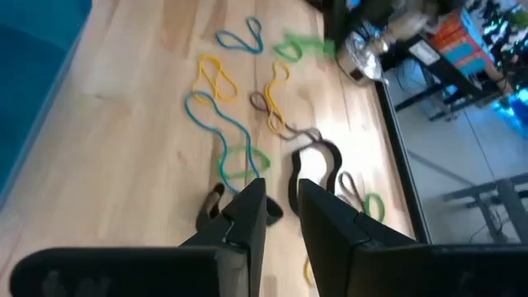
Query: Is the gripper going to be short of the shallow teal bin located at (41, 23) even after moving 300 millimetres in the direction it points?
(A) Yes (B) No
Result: (B)
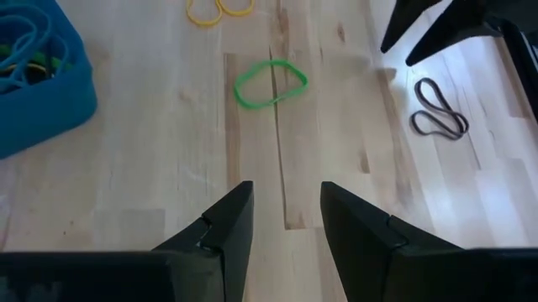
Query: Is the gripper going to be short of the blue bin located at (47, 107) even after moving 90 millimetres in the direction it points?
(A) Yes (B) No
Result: (B)
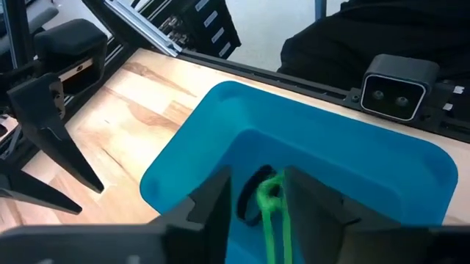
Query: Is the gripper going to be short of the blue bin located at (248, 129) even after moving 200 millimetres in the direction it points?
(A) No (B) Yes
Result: (A)
